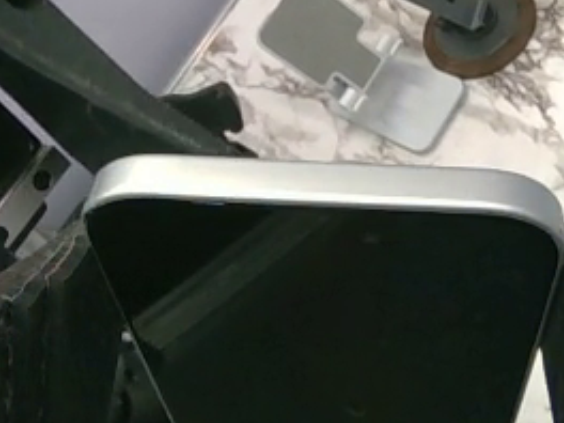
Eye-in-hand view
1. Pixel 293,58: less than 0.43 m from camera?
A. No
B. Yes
A
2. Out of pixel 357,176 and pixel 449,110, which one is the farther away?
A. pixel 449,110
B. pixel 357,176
A
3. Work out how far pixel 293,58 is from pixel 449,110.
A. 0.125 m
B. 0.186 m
A
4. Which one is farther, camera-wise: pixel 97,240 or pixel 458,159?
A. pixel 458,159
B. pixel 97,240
A
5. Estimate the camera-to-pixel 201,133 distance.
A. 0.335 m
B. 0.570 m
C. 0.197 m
C
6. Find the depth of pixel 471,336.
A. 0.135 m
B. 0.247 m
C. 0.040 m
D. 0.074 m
A
